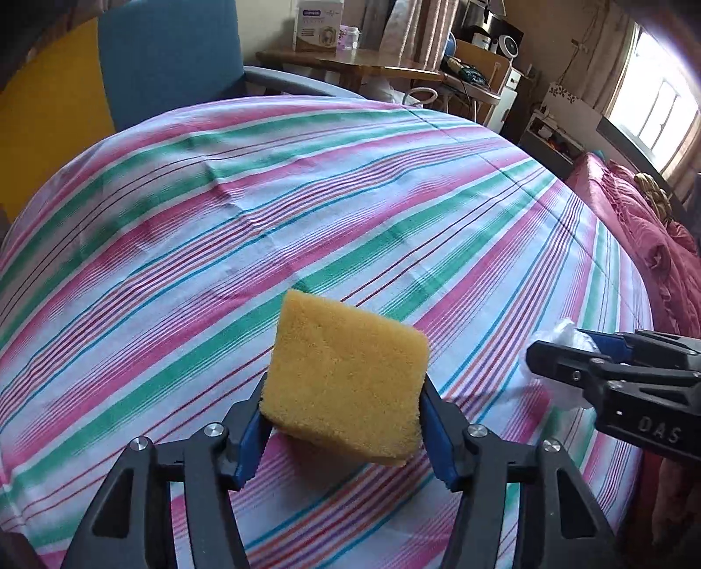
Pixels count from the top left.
**How wide does the hand have to open to take the yellow sponge? [millimeters] Number only.**
57

**What's the depth to the yellow sponge? [millimeters] Number only.**
96

